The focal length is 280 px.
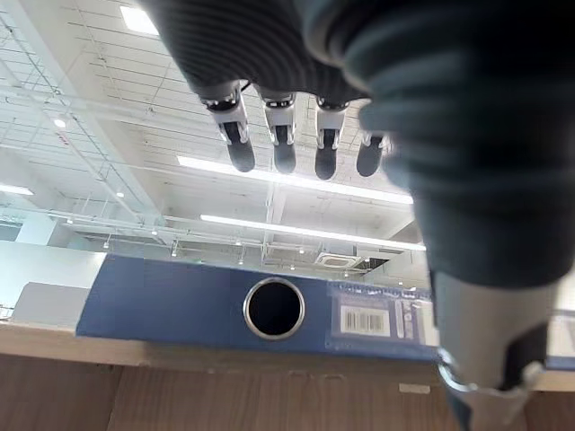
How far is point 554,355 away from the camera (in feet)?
0.46

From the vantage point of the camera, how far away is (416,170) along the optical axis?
0.187 feet

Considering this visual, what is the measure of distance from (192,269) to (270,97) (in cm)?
8.5

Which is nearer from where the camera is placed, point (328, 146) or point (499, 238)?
point (499, 238)

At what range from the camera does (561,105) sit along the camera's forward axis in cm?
4.4

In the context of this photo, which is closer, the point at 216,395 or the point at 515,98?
the point at 515,98

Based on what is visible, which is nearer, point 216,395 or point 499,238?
point 499,238

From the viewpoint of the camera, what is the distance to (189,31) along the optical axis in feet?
0.24

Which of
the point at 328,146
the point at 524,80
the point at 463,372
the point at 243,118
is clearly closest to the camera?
the point at 524,80

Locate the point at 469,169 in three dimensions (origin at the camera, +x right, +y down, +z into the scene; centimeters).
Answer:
(3.2, -1.1, 5.1)

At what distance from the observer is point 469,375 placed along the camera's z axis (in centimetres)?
6.7

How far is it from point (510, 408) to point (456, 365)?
1.6 cm

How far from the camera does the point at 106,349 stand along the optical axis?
11.6 cm

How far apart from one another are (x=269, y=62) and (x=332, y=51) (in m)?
0.03

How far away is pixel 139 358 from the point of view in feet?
0.38

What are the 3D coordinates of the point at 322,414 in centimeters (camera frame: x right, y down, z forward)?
(3.8, 24.4, 37.8)

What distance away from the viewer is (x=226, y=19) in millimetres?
70

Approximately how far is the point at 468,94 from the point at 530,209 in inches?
0.91

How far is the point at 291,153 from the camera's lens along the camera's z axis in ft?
0.67

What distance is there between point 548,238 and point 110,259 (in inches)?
5.57

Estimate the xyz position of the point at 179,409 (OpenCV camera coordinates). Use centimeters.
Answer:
(-14.8, 23.0, 36.5)

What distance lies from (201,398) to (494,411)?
38.8cm

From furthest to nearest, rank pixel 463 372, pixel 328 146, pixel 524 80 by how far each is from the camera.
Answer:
pixel 328 146 > pixel 463 372 > pixel 524 80
